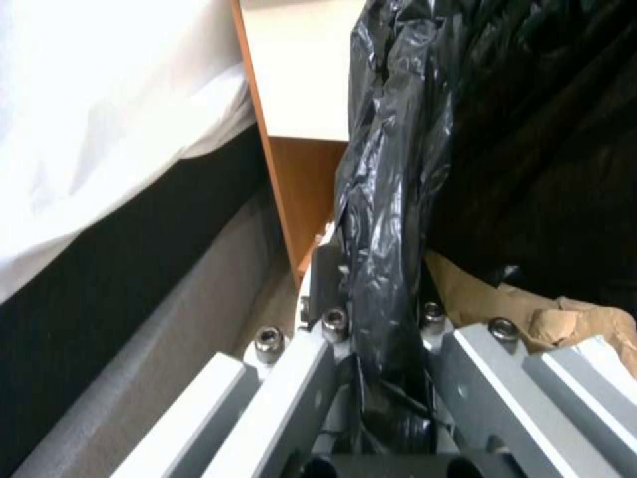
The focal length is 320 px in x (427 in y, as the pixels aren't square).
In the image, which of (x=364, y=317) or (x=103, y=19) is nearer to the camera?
(x=364, y=317)

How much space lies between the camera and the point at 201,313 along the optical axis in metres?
0.499

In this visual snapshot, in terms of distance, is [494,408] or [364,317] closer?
[494,408]

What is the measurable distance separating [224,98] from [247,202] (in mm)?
168

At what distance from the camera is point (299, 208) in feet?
1.940

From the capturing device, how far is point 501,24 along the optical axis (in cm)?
13.1

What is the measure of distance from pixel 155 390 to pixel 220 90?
31.1cm

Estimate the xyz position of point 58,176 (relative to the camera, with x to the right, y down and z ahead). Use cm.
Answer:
(-22.6, -4.2, 27.8)

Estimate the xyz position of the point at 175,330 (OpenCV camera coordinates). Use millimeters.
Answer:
(-199, 94, 452)

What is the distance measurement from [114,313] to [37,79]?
0.197m

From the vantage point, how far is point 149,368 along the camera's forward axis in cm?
41.7

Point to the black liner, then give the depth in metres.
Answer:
(392, 198), 0.082 metres

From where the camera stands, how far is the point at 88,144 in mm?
296

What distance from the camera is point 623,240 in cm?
21.0

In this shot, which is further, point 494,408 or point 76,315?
point 76,315

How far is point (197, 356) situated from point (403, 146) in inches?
19.41

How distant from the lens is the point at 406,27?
99mm

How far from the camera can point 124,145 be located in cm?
32.2
